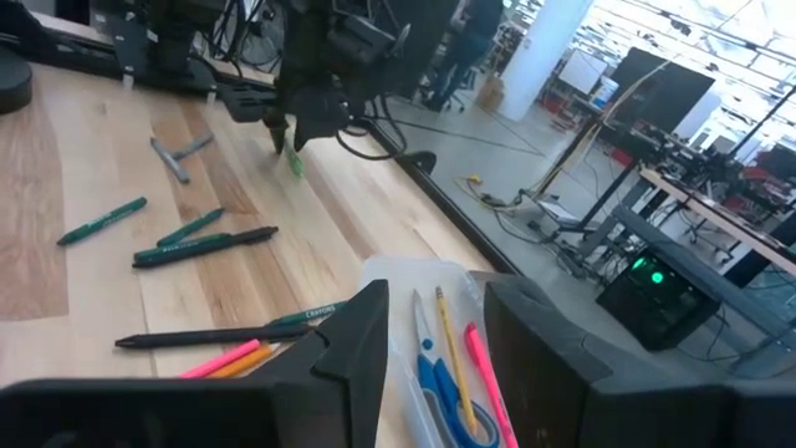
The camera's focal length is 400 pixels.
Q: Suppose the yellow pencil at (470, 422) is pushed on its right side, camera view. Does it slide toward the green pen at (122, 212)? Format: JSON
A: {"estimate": "yes"}
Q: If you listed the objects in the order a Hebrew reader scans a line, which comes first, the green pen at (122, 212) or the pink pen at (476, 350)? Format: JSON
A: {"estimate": "the pink pen"}
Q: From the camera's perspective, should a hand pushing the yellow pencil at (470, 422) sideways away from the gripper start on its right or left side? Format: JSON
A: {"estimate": "left"}
